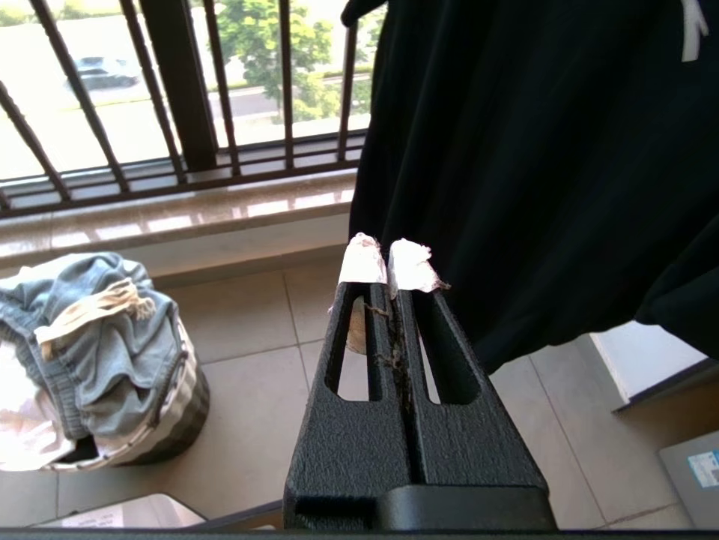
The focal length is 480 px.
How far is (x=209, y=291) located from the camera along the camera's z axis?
4.349 ft

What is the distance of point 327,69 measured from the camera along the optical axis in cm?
114.0

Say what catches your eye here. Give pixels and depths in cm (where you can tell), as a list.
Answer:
- laundry basket (176,419)
- garment (86,337): 77.1 cm

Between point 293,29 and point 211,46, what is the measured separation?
0.579ft

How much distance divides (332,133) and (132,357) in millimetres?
786

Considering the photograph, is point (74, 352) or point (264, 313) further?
point (264, 313)

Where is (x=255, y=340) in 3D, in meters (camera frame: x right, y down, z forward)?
(-0.274, 0.188, 1.277)

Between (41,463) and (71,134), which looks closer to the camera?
(41,463)

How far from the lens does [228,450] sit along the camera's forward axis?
109.7 centimetres

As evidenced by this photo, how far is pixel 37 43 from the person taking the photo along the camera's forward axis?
92.6 centimetres

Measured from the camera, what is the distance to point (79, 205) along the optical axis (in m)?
1.214

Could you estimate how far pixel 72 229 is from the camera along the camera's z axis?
121.7cm

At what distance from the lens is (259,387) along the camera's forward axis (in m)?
1.208

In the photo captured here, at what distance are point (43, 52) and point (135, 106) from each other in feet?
0.676

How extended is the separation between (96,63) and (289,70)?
1.329 feet

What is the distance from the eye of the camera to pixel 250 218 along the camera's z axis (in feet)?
4.097

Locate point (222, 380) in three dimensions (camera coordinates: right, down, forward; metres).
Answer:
(-0.343, 0.278, 1.210)
